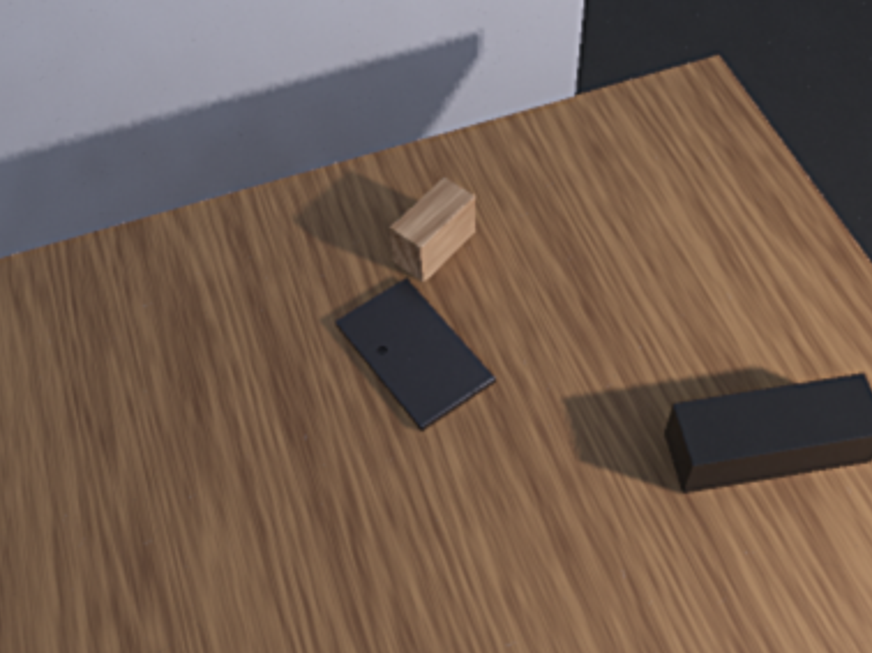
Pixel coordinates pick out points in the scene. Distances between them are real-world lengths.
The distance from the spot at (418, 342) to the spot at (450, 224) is 9.7 cm.
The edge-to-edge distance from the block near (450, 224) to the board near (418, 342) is 0.8 cm.
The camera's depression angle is 58°.
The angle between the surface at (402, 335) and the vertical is 90°.
